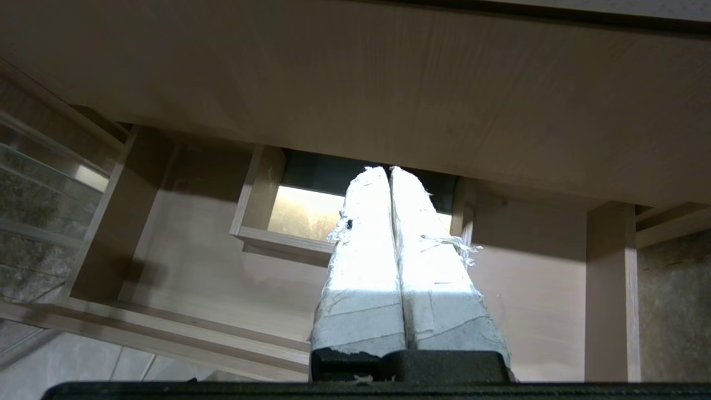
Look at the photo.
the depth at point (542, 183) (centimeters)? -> approx. 50.5 cm
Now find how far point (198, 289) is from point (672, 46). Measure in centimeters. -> approx. 73.1 cm
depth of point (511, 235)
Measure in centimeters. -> approx. 68.4 cm
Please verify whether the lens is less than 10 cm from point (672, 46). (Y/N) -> N
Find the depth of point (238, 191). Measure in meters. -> approx. 0.726 m
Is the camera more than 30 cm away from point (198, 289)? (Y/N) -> Y
